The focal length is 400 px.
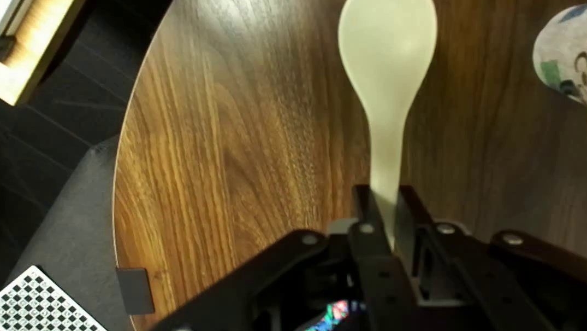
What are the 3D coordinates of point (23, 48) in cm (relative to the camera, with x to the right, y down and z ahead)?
(-33.8, -14.7, 52.0)

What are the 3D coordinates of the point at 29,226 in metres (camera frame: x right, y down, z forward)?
(-1.010, 0.235, 1.573)

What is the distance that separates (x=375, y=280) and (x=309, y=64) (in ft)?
0.76

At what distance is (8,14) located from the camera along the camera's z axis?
1.571 ft

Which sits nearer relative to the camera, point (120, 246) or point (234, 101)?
point (234, 101)

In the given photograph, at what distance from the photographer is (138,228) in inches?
13.90

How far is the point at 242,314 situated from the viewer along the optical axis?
0.09 metres

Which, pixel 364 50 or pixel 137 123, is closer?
pixel 364 50

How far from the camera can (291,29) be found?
0.29m

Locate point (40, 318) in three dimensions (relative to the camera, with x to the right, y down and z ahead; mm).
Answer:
(-728, 442, 1179)

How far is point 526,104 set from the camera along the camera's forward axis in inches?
12.04

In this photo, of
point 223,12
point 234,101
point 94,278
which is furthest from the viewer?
point 94,278

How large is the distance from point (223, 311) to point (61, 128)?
156.3cm

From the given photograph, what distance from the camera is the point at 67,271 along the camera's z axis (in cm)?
115.5

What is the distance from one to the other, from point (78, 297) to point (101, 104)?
2.065ft

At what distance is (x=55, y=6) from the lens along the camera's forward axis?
1.647 ft

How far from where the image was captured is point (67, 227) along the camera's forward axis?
3.653 ft

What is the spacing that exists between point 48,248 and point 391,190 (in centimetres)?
122.8

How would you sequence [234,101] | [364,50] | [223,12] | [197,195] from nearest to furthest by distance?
[364,50] < [223,12] < [234,101] < [197,195]

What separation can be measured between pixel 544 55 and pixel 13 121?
1.62 meters

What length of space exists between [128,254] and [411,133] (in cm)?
26.7

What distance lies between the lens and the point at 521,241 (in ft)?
0.38
